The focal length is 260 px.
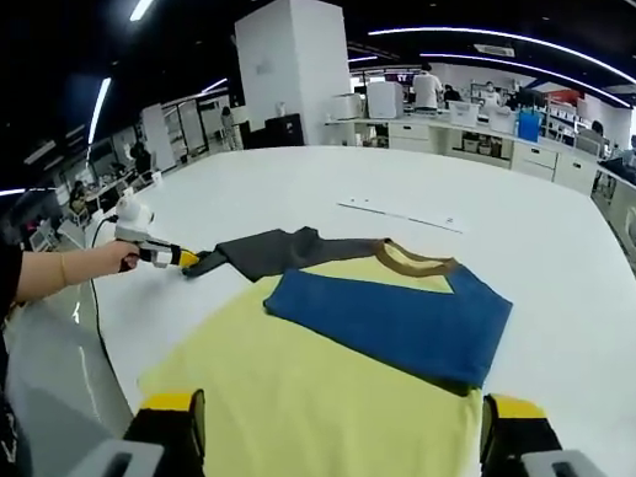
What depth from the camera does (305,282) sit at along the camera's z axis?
0.367 meters

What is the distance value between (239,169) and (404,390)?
1.154 meters

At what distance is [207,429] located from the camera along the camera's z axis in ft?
0.640

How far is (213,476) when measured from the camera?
0.150 m

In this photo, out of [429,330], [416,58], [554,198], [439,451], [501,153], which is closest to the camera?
[439,451]

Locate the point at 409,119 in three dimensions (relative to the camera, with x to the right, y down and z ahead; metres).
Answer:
(0.833, -1.162, 2.188)

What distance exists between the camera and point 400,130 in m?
2.207

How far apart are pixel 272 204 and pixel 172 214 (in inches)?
15.77

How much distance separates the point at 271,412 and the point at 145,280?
0.422 metres

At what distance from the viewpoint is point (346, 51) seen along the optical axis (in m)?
2.909

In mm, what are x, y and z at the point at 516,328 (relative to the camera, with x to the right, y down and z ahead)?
(244, 104, 237)

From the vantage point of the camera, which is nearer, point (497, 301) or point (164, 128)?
point (497, 301)

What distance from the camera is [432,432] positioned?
163 millimetres

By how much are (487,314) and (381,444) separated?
203 millimetres

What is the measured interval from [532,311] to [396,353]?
8.10 inches

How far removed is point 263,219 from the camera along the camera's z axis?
59.7 centimetres

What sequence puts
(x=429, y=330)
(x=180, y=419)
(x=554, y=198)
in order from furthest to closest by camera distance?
(x=554, y=198), (x=429, y=330), (x=180, y=419)

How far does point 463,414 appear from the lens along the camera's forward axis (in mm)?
168

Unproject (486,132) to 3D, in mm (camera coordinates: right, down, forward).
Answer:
(1342, -935, 1679)

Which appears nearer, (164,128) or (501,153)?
(501,153)

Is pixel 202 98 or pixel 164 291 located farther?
pixel 202 98

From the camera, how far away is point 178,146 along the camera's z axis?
549.9 cm

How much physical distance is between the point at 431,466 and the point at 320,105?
3.174m
